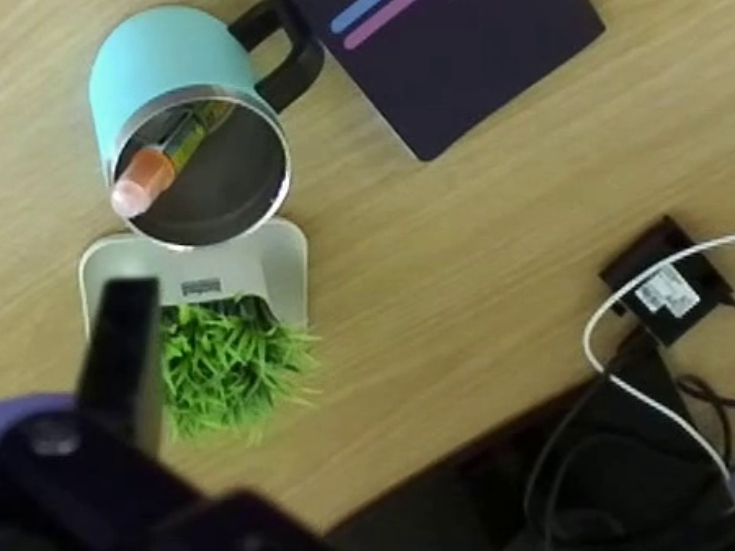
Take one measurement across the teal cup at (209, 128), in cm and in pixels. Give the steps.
Real size: about 12.4 cm
Opposite edges: (201, 9), (218, 241)
Size in pixels = sqrt((218 - 201)^2 + (241 - 9)^2) = 233 px
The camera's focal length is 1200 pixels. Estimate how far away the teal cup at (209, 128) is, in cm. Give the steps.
Depth = focal length * real size / size in pixels = 1200 * 12.4 / 233 = 63.9 cm
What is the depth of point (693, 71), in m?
0.743
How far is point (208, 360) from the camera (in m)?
0.686
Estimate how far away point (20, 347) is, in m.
0.755
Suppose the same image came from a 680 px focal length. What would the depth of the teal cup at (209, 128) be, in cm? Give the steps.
Depth = focal length * real size / size in pixels = 680 * 12.4 / 233 = 36.2 cm
